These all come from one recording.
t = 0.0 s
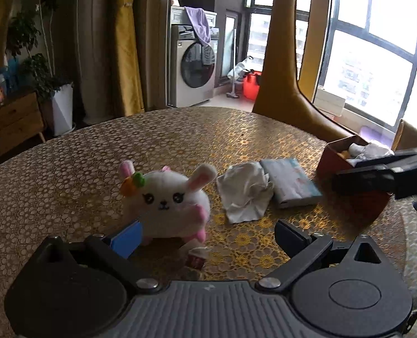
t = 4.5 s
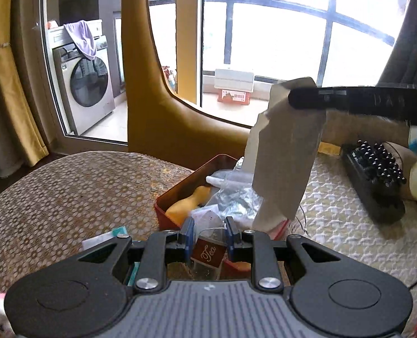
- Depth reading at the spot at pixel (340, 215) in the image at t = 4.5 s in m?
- 0.43 meters.
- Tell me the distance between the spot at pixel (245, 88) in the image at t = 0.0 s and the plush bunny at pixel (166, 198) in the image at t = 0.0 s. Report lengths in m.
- 2.45 meters.
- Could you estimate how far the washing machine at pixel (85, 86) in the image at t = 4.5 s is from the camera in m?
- 1.50 meters.
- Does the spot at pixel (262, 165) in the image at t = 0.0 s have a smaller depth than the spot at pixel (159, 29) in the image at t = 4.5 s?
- Yes.
